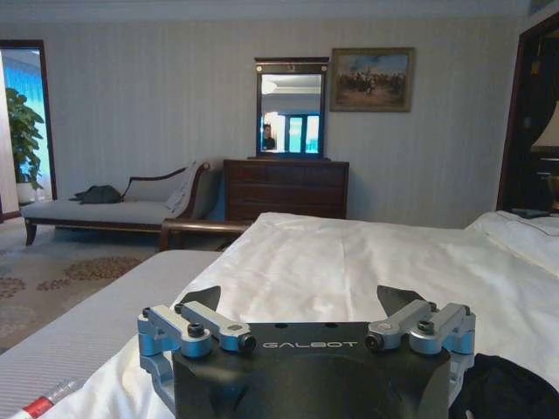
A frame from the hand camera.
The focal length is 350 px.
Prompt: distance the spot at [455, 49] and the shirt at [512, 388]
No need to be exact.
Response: 3.6 m

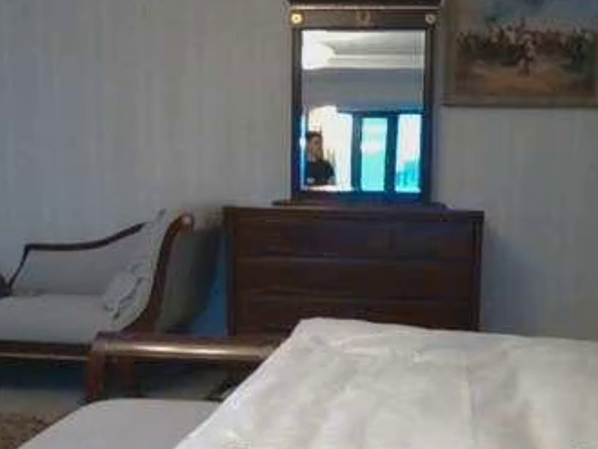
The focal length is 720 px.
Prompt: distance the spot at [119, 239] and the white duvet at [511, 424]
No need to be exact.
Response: 3.1 m

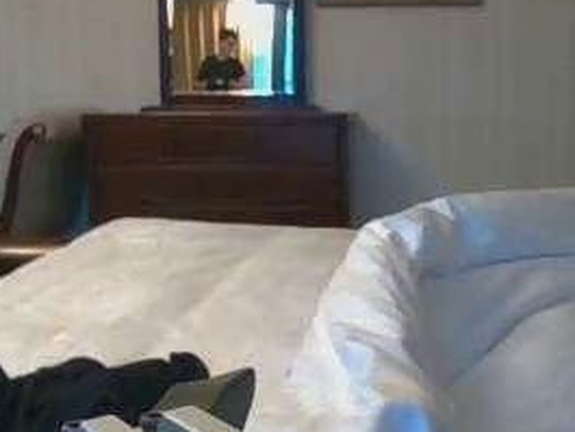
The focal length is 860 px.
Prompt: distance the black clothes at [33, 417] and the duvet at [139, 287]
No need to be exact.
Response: 0.6 m

